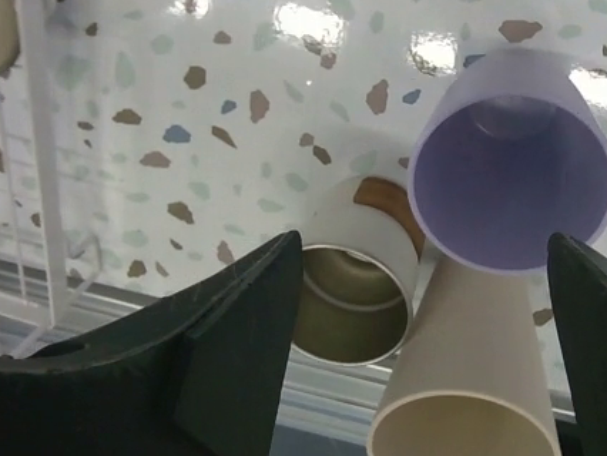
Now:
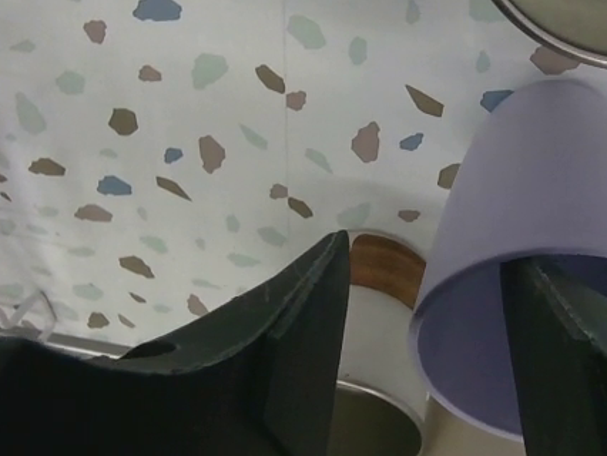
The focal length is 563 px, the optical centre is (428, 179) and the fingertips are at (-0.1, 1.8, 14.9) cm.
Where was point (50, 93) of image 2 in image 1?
[144, 53]
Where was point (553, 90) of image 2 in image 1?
[514, 49]
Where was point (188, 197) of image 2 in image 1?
[234, 145]
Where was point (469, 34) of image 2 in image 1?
[456, 11]
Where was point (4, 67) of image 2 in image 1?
[115, 31]
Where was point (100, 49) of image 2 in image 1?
[189, 17]
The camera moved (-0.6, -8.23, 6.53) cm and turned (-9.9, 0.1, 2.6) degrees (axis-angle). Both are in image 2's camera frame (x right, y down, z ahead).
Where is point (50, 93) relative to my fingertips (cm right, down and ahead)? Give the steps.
In image 1: (144, 53)
Lens distortion: small
Corrected for the turn = (144, 53) rotated by (9.9, -0.1, -2.6) degrees = (119, -40)
Parallax in y = -40 - 93 = -133 px
Pixels from centre = -40 - 179 = -219 px
Depth = (focal length * move down - pixels from centre * move ahead) / parallax = (563 * (-8.23) - (-219) * 6.53) / (-133) = (-4633.49 - (-1430.07)) / (-133) = -3203.42 / (-133) = 24.1 cm
Right of the camera: about -16.4 cm
Down from the camera: about -3.8 cm
Offset = (right, down, depth) - fingertips = (-16.4, -3.8, 24.1) - (-0.1, 1.8, 14.9) = (-16.3, -5.6, 9.2) cm
Would closing now pinch that exact spot? no
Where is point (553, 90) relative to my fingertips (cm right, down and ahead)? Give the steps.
In image 1: (514, 49)
Lens distortion: small
Corrected for the turn = (514, 49) rotated by (9.9, -0.1, -2.6) degrees = (509, -63)
Parallax in y = -63 - 90 = -153 px
Pixels from centre = -63 - 179 = -242 px
Depth = (focal length * move down - pixels from centre * move ahead) / parallax = (563 * (-8.23) - (-242) * 6.53) / (-153) = (-4633.49 - (-1580.26)) / (-153) = -3053.23 / (-153) = 20.0 cm
Right of the camera = (x - centre x) * depth / focal length = (553 - 428) * 20.0 / 563 = 4.4 cm
Down from the camera = (y - centre y) * depth / focal length = (90 - 179) * 20.0 / 563 = -3.2 cm
Offset = (right, down, depth) - fingertips = (4.4, -3.2, 20.0) - (-0.1, 1.8, 14.9) = (4.5, -5.0, 5.1) cm
Would closing now pinch that exact spot? no
